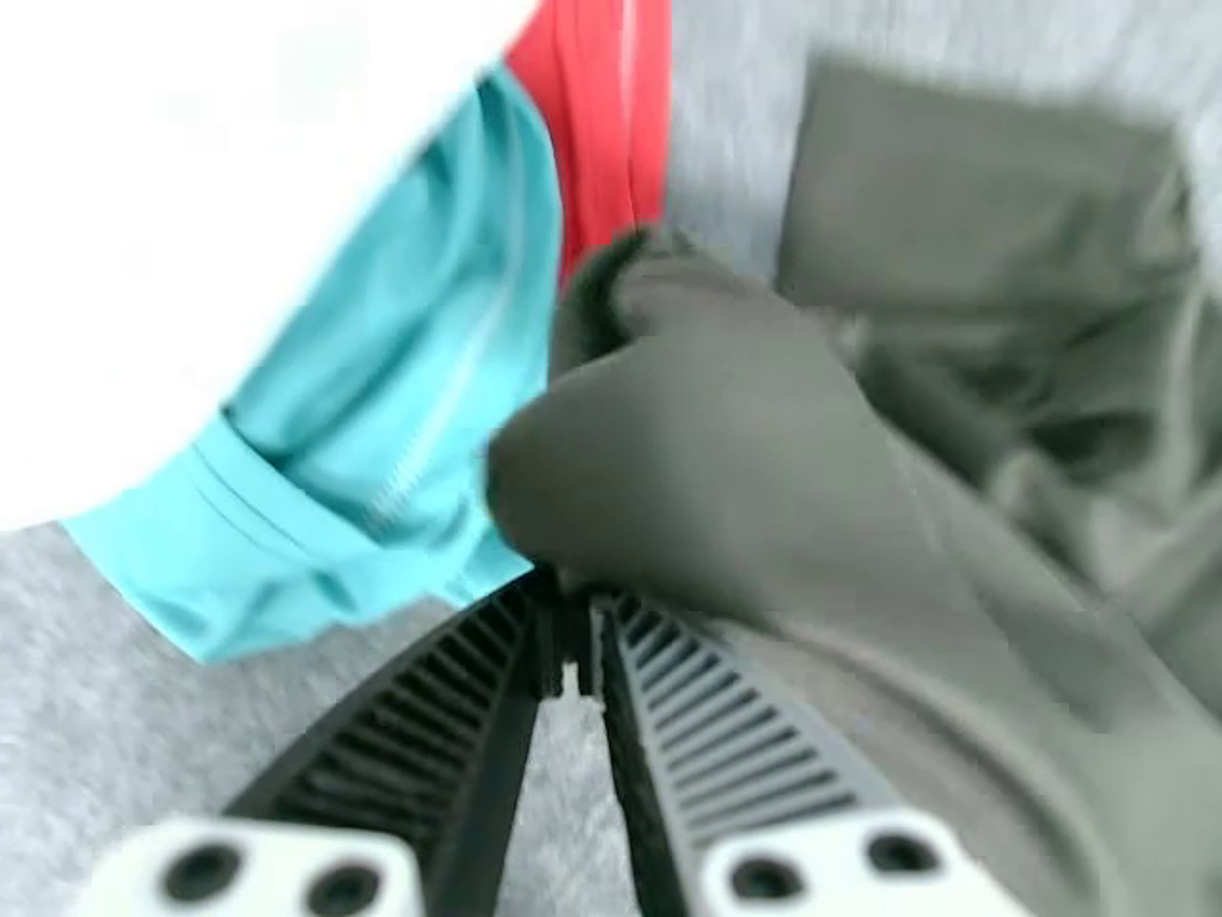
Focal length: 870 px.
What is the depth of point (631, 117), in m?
0.23
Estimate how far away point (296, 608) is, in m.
0.22
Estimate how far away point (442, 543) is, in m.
0.21
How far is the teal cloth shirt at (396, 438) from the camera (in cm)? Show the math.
Real span ~ 13.3 cm
Edge pixels: (191, 654), (556, 270)
Apparent span = sqrt((556 - 191)**2 + (654 - 270)**2) = 530 px
Depth = focal length * real span / apparent span = 870 * 13.3 / 530 = 21.8 cm
